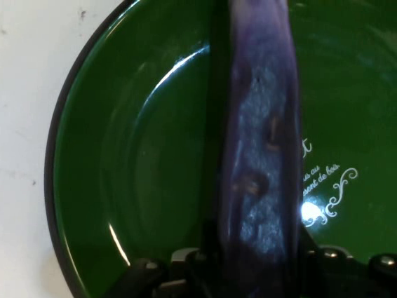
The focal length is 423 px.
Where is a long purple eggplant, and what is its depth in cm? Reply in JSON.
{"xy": [261, 160], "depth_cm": 15.6}
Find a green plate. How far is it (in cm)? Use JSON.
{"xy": [137, 168], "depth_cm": 22.0}
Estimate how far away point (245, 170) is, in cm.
15.6
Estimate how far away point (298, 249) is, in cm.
15.2
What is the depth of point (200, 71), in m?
0.227
